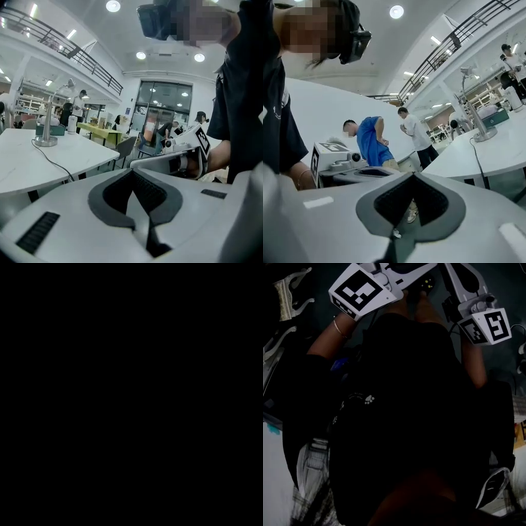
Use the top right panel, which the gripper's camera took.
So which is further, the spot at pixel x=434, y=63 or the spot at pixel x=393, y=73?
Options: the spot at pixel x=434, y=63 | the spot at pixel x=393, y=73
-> the spot at pixel x=393, y=73
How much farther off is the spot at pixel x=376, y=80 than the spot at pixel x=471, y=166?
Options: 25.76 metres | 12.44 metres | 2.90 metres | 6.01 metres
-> 6.01 metres
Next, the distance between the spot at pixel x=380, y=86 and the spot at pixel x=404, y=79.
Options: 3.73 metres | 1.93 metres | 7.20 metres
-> 1.93 metres
